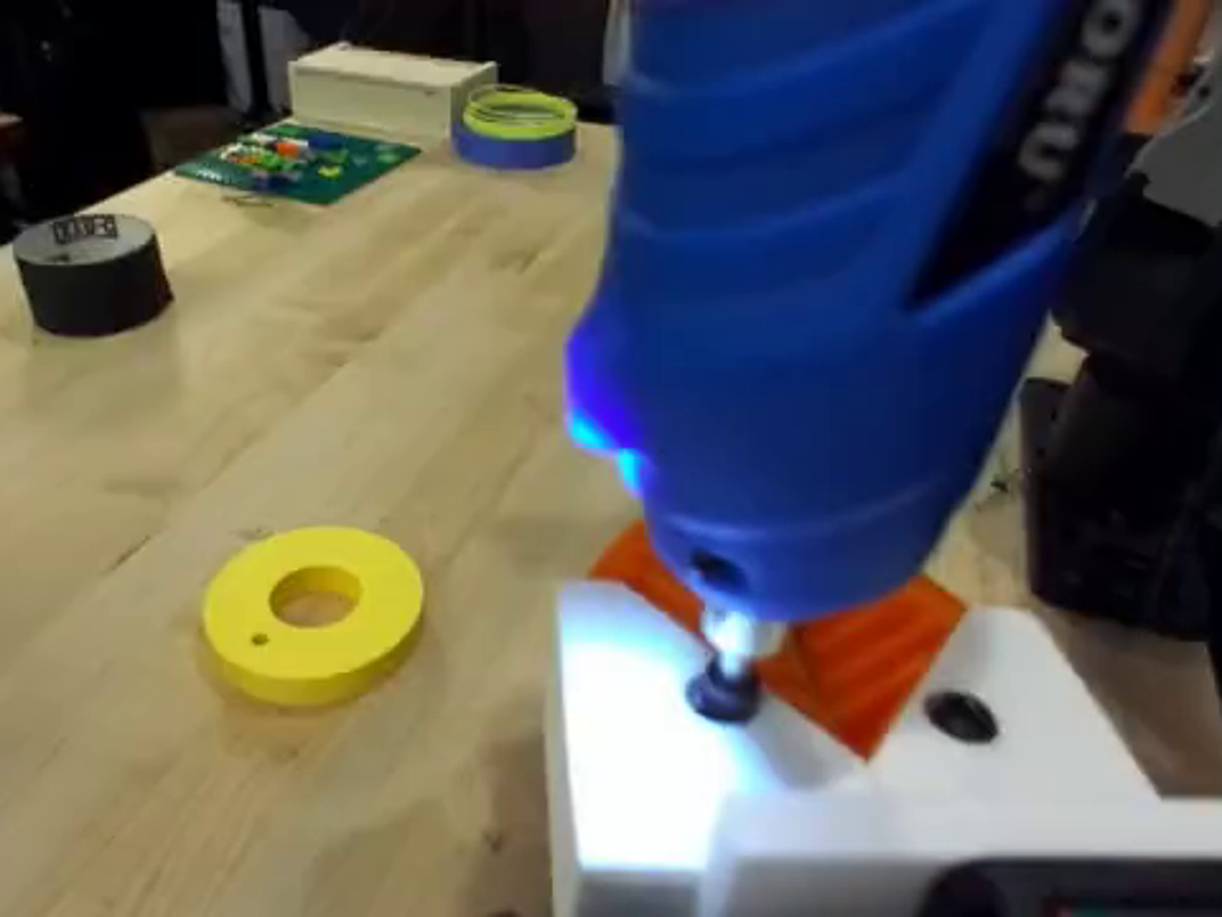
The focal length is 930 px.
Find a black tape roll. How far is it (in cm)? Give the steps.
Location: (90, 255)
Edges: (26, 292), (159, 257)
Size in pixels = sqrt((159 - 26)^2 + (292 - 257)^2) = 138 px
True size: about 8.2 cm
Depth = focal length * true size / size in pixels = 930 * 8.2 / 138 = 55.3 cm
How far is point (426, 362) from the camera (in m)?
0.572
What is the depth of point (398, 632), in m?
0.369
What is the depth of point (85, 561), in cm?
42.2
